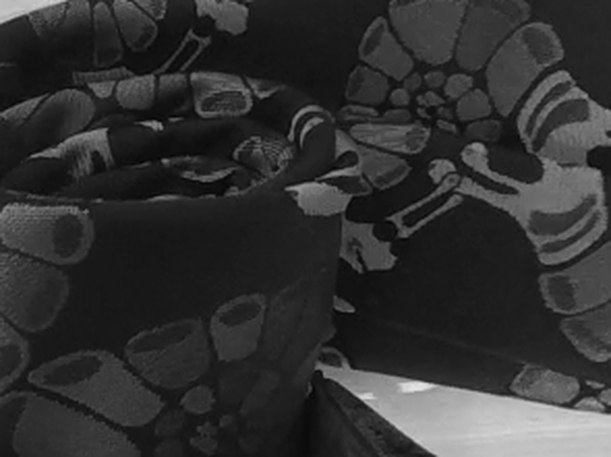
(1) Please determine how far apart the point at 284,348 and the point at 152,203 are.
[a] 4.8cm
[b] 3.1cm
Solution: [b]
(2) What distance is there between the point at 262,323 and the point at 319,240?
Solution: 1.3cm
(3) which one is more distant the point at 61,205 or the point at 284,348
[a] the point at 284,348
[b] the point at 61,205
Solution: [a]
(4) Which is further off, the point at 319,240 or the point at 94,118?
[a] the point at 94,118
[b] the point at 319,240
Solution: [a]
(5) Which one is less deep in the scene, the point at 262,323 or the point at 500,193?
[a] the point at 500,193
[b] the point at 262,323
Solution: [b]
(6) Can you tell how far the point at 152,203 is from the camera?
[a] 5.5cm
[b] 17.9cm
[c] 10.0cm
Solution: [c]
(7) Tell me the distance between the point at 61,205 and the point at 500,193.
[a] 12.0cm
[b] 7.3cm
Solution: [b]
